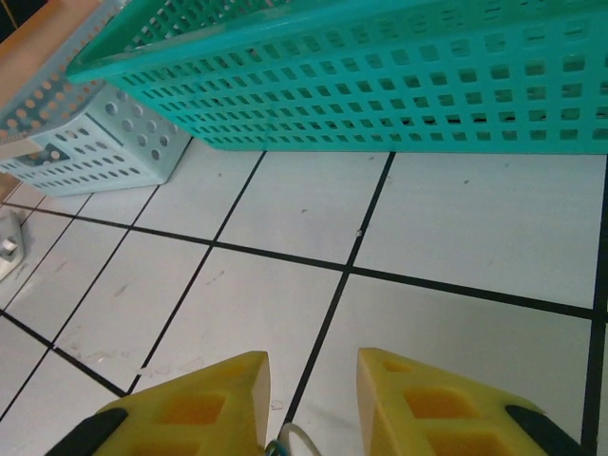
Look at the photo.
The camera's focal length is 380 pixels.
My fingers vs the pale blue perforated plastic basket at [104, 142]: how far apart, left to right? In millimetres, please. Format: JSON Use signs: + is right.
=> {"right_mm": -147}
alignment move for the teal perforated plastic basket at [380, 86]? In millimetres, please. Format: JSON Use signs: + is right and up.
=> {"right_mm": 30, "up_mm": 57}
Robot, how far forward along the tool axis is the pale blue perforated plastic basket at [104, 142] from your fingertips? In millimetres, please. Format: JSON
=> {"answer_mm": 202}
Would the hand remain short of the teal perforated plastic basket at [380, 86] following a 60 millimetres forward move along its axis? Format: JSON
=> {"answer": true}
